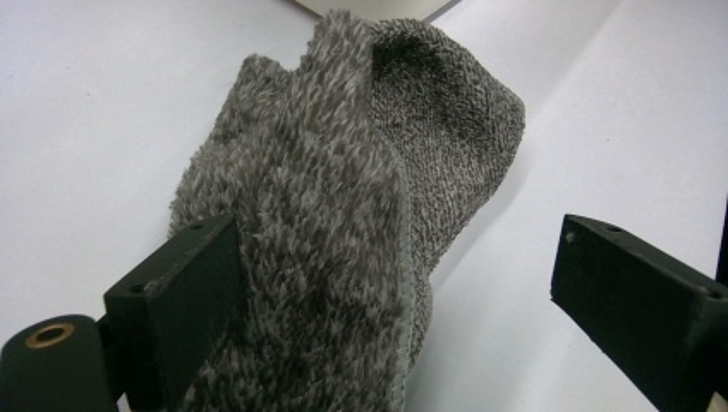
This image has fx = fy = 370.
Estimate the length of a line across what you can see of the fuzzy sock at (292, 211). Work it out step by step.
Physical size ≈ 10.0 cm
Edge pixels: (189, 166), (430, 273)
Size in pixels = √((430 − 189)² + (273 − 166)²) = 264 px
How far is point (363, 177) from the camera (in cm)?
11.3
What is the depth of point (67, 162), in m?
0.169
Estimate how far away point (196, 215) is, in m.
0.111
